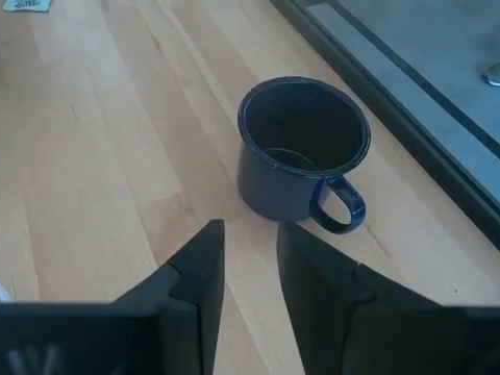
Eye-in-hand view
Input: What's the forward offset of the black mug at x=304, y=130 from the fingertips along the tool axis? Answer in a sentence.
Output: Counting only the direction the gripper points, the black mug at x=304, y=130 is ahead of the jaw tips by 22.2 centimetres.
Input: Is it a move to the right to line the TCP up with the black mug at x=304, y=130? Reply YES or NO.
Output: YES
